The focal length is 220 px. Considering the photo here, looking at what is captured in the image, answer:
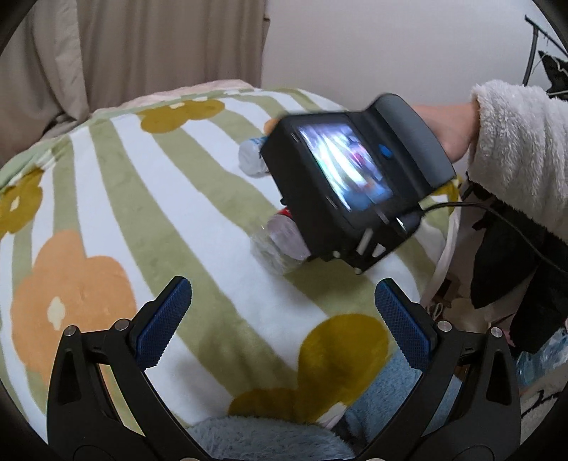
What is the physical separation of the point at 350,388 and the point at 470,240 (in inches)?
33.61

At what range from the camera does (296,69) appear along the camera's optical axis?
783 millimetres

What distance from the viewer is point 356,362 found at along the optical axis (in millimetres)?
211

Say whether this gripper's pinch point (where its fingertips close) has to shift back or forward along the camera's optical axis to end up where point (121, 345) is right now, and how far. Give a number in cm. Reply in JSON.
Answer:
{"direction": "back", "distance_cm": 7.6}

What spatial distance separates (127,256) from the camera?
238mm

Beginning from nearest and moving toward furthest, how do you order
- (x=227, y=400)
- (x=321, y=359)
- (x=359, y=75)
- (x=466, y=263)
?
(x=227, y=400)
(x=321, y=359)
(x=359, y=75)
(x=466, y=263)

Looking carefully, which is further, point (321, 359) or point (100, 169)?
point (100, 169)

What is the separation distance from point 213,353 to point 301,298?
0.389ft

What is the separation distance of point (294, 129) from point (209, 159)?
0.319 meters

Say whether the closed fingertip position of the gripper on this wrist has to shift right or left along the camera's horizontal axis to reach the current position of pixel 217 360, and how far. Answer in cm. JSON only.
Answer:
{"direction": "left", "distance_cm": 7.0}

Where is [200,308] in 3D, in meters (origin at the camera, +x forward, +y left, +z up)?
(0.217, 0.094, -0.093)

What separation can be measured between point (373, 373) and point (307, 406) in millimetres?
92

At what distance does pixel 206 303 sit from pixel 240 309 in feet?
0.132

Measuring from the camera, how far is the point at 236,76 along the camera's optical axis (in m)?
0.860

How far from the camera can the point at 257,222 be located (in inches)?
12.05

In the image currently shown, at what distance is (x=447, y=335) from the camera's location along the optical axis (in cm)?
6.1

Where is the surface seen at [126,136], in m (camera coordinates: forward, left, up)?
(0.426, 0.415, 0.230)

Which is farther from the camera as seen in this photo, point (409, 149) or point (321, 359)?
point (321, 359)

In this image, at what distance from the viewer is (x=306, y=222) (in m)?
0.140

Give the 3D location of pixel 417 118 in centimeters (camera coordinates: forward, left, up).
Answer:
(14.1, -11.0, 8.7)

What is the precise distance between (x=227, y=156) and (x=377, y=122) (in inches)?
12.83

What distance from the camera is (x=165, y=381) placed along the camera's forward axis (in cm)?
15.9

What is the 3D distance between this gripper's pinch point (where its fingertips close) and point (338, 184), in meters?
0.066

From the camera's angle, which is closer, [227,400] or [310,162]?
[310,162]

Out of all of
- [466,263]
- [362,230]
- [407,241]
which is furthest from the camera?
[466,263]

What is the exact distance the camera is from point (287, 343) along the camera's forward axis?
0.212 meters

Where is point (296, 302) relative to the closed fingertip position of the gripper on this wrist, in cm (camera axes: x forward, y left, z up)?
(10.9, -1.3, -5.5)
